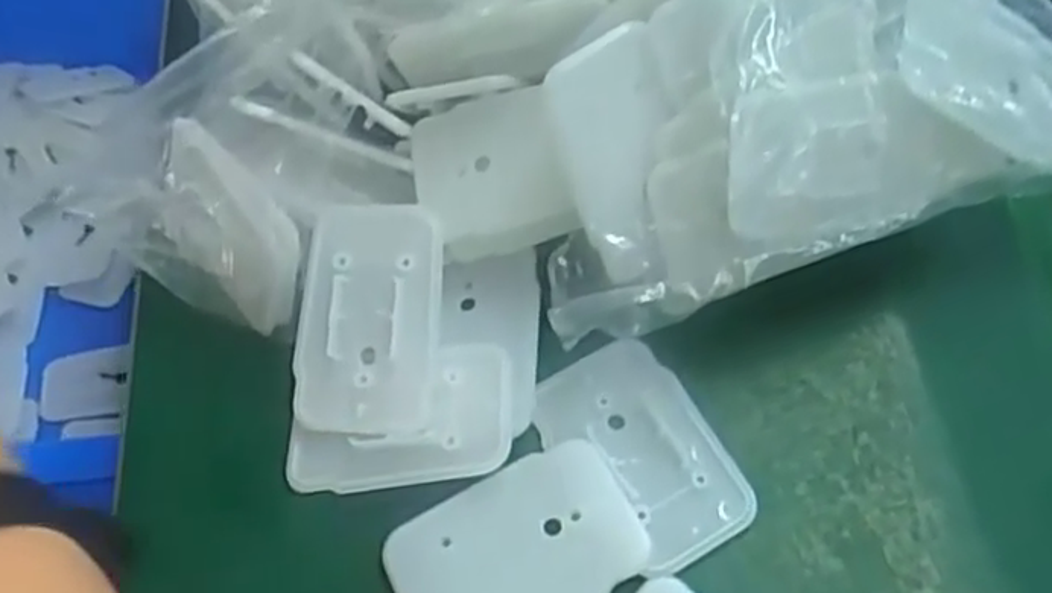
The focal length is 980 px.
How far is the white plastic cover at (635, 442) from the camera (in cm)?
29.0
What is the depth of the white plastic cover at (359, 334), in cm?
29.7
